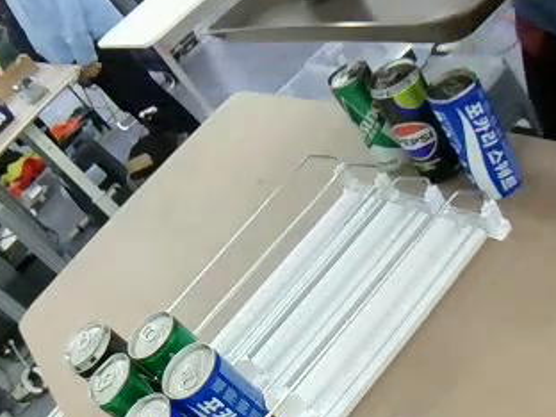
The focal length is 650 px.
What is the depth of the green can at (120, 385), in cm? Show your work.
Actual span ≈ 4.7 cm
Edges: (99, 405), (138, 369)
Span in pixels = √((138 − 99)² + (405 − 369)²) = 53 px
Distance from the camera = focal length × actual span ÷ span in pixels = 650 × 4.7 ÷ 53 = 57.6 cm
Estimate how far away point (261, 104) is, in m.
1.094
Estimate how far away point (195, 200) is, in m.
1.003
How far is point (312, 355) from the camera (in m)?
0.634
